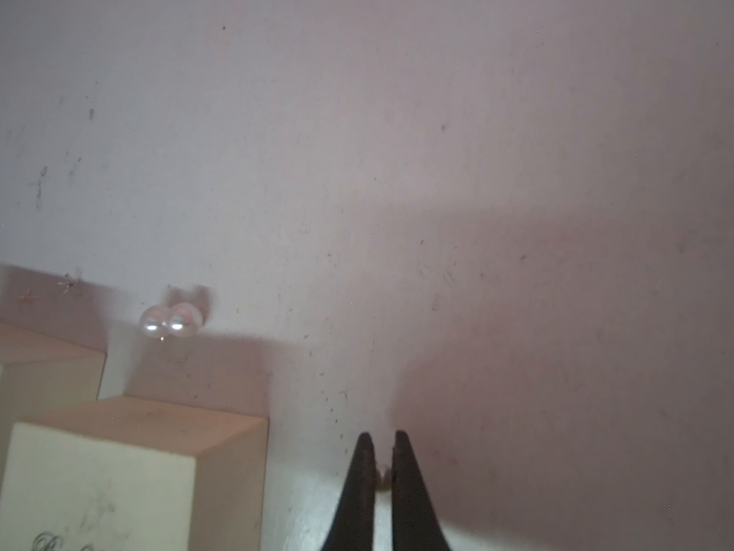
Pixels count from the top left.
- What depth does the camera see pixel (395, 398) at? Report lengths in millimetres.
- Roughly 109 mm from the viewpoint.
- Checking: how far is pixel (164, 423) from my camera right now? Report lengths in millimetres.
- Depth: 111 mm.
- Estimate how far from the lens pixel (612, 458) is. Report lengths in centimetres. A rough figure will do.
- Estimated at 9 cm.
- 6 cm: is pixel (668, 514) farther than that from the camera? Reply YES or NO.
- YES.
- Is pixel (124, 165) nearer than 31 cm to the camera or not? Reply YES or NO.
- YES.
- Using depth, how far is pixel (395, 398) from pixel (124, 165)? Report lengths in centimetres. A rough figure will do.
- Close to 17 cm.
